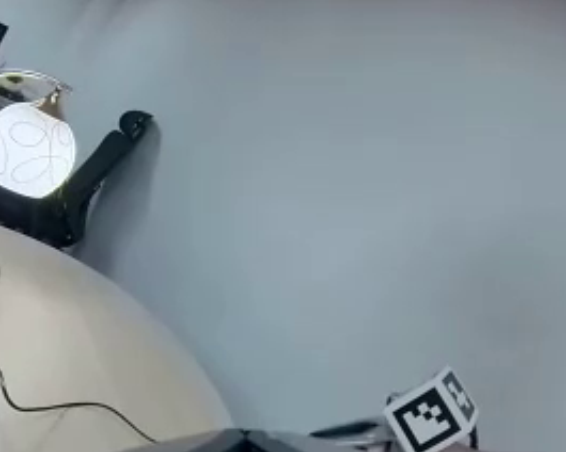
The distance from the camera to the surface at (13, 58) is 243.5 centimetres.
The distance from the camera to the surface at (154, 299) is 123.6 centimetres.
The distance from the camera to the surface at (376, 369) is 78.0 centimetres.
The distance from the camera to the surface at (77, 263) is 72.7 centimetres.
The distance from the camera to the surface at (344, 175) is 100.0 centimetres.
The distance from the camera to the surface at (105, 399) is 41.5 centimetres.
